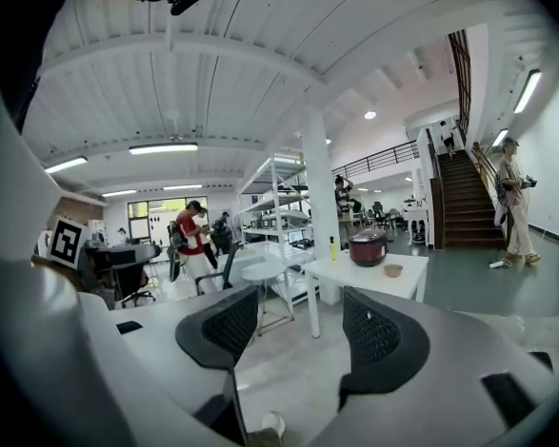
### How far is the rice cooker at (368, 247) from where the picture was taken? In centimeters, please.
It's about 79.2 cm away.

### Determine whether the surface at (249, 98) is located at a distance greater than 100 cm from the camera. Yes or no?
Yes.

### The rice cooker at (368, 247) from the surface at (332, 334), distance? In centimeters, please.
Looks like 98.9 cm.

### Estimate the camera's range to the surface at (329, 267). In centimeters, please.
99.9 cm from the camera.

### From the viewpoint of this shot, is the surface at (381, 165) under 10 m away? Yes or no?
Yes.

